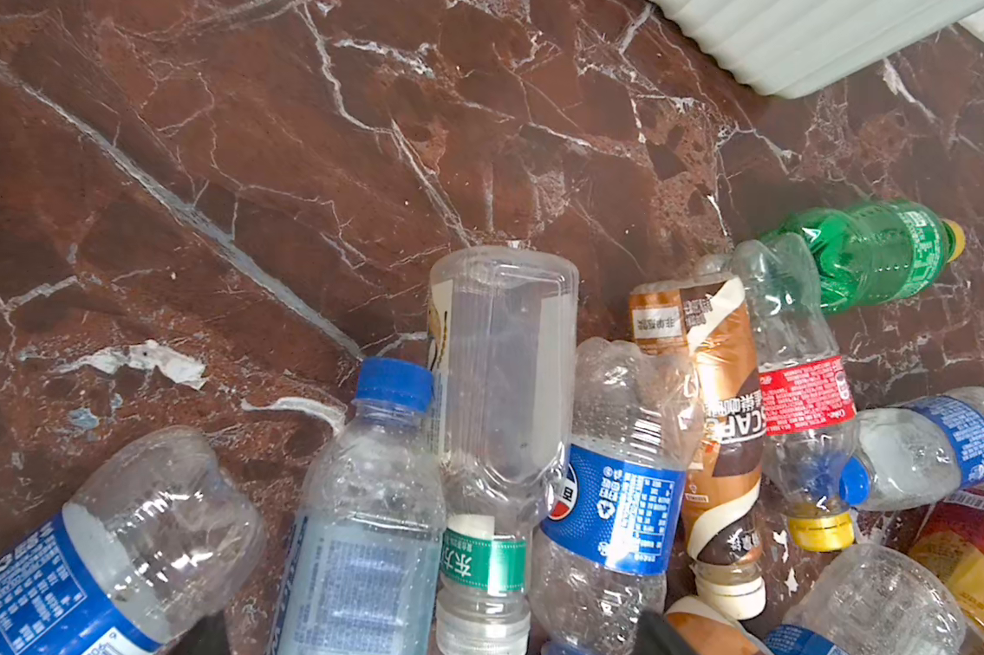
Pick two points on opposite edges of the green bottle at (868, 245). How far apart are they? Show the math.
True size ≈ 5.8 cm
Edge pixels: (860, 204), (881, 303)
Size in pixels = sqrt((881 - 860)^2 + (303 - 204)^2) = 101 px
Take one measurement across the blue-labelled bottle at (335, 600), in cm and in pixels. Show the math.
True size ≈ 5.6 cm
Edge pixels: (281, 592), (432, 616)
Size in pixels = sqrt((432 - 281)^2 + (616 - 592)^2) = 153 px
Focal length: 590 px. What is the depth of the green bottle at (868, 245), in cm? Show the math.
Distance = focal length * true size / size in pixels = 590 * 5.8 / 101 = 33.9 cm
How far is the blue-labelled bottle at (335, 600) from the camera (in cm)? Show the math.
Distance = focal length * true size / size in pixels = 590 * 5.6 / 153 = 21.6 cm
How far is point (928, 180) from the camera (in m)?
0.471
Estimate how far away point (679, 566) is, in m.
0.325
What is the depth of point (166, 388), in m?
0.249
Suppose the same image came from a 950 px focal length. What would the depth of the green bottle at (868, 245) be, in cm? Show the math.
Distance = focal length * true size / size in pixels = 950 * 5.8 / 101 = 54.6 cm
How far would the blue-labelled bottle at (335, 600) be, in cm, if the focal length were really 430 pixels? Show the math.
Distance = focal length * true size / size in pixels = 430 * 5.6 / 153 = 15.7 cm
